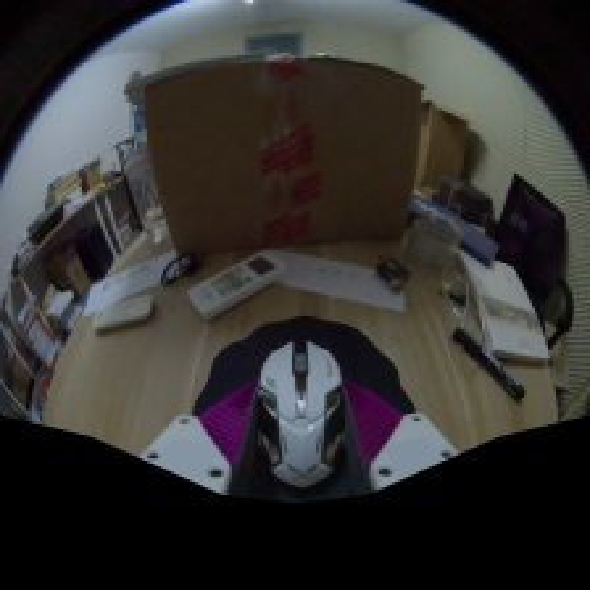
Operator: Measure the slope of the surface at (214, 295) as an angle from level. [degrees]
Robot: 3
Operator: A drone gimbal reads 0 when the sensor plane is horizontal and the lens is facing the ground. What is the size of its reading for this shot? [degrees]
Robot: 46
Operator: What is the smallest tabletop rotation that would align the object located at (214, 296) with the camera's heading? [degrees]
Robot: 52
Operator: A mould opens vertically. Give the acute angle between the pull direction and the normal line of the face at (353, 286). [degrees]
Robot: 2
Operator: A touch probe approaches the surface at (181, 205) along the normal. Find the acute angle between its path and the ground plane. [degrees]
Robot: 1
